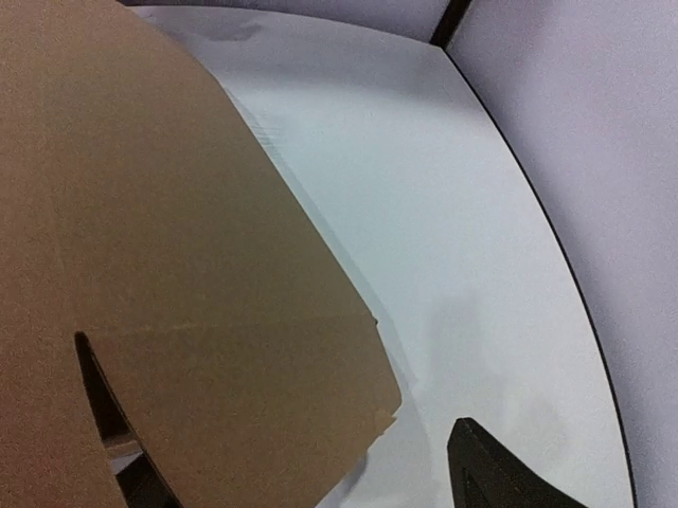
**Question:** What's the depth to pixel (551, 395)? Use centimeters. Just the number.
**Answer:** 29.1

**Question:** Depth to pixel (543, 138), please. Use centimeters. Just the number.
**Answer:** 46.7

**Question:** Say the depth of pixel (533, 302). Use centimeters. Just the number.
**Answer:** 34.5

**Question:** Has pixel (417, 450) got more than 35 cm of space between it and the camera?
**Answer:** no

